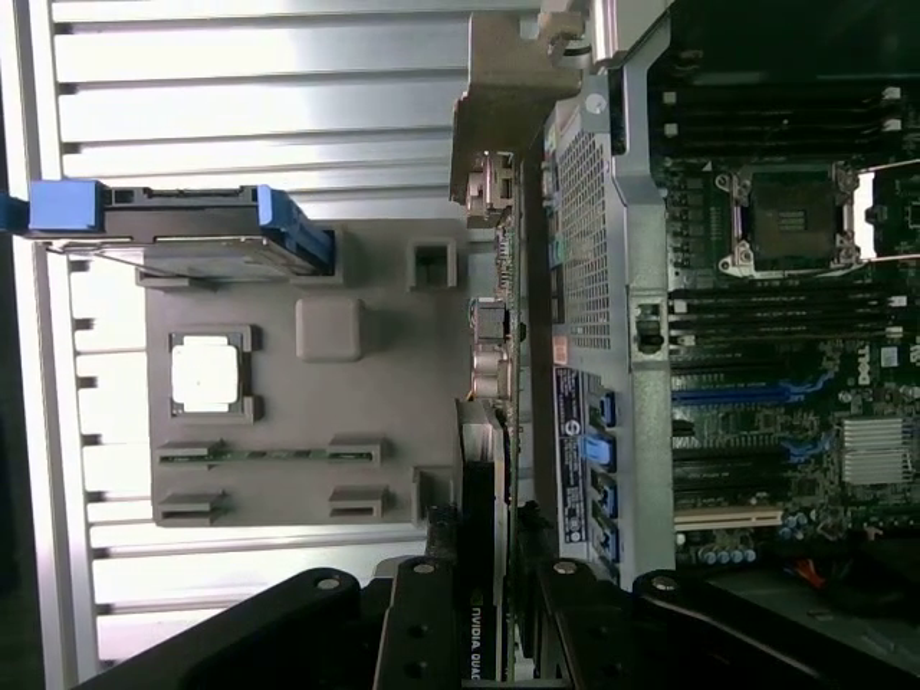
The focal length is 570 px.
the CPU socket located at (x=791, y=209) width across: 81 mm
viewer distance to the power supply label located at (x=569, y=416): 379 mm
